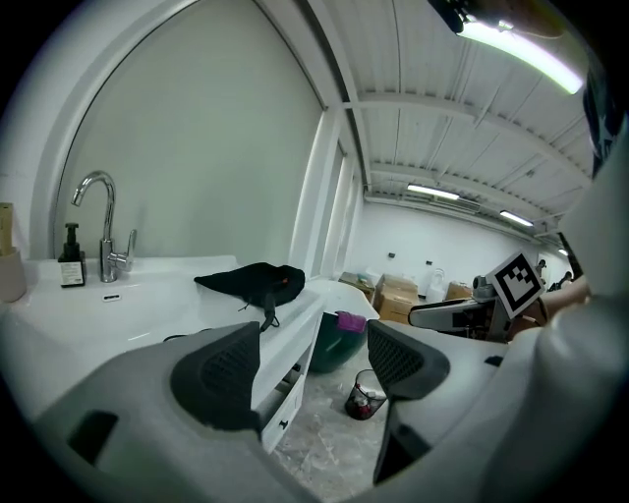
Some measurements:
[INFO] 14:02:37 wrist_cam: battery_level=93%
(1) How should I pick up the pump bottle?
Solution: Grip it gently around the body, keep it upright, and avoid pressing the pump.
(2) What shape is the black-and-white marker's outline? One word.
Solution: Square
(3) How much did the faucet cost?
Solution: Can't tell from the photo.
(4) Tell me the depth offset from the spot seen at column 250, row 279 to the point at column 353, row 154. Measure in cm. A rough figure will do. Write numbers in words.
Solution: One hundred ninety-two centimetres.
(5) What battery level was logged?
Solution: The logged battery level was 93%.
